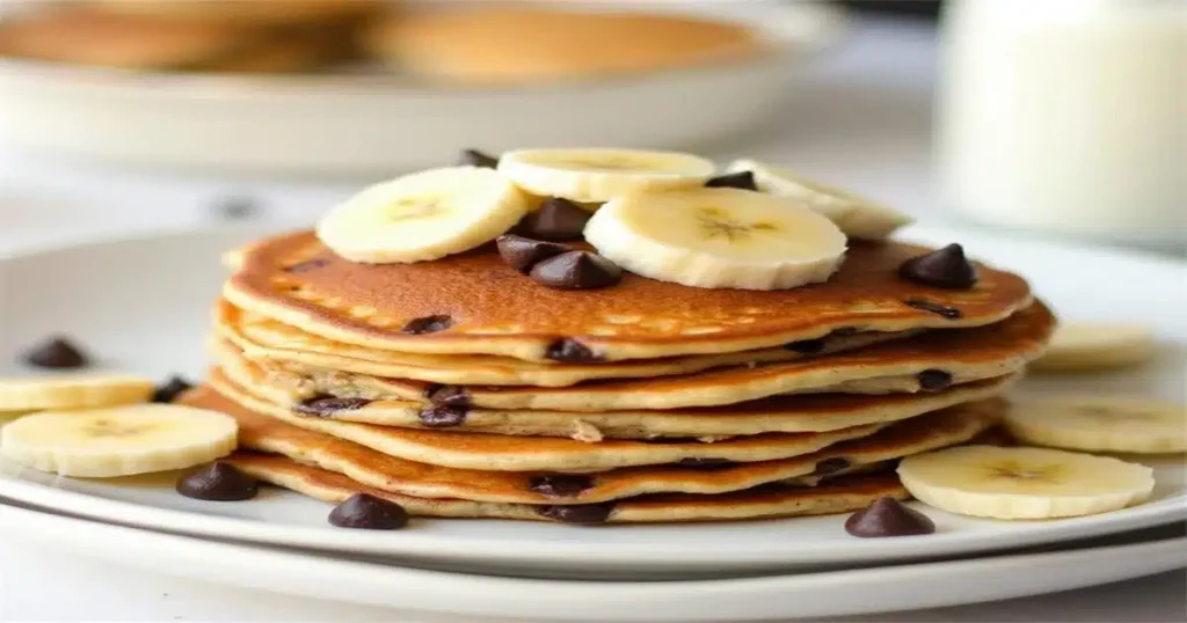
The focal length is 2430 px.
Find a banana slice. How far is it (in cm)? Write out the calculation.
Position in the image: (719, 239)
Endpoints: (585, 227), (844, 250)
Size in pixels = √((844 - 585)² + (250 - 227)²) = 260 px
True size ≈ 3.5 cm
Distance from the camera = focal length × true size / size in pixels = 2430 × 3.5 / 260 = 32.7 cm
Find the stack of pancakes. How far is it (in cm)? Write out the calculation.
Position in the image: (606, 386)
Endpoints: (186, 397), (1010, 380)
Size in pixels = √((1010 - 186)² + (397 - 380)²) = 824 px
True size ≈ 10.6 cm
Distance from the camera = focal length × true size / size in pixels = 2430 × 10.6 / 824 = 31.3 cm
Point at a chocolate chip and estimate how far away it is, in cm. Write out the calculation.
Position in the image: (577, 271)
Endpoints: (532, 271), (621, 271)
Size in pixels = 621 - 532 = 89 px
True size ≈ 1.2 cm
Distance from the camera = focal length × true size / size in pixels = 2430 × 1.2 / 89 = 32.8 cm
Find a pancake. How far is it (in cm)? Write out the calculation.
Position in the image: (597, 482)
Endpoints: (194, 404), (995, 417)
Size in pixels = √((995 - 194)² + (417 - 404)²) = 801 px
True size ≈ 10.3 cm
Distance from the camera = focal length × true size / size in pixels = 2430 × 10.3 / 801 = 31.2 cm
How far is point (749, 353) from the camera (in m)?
0.31
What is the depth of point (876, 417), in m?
0.31
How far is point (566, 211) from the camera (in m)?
0.33
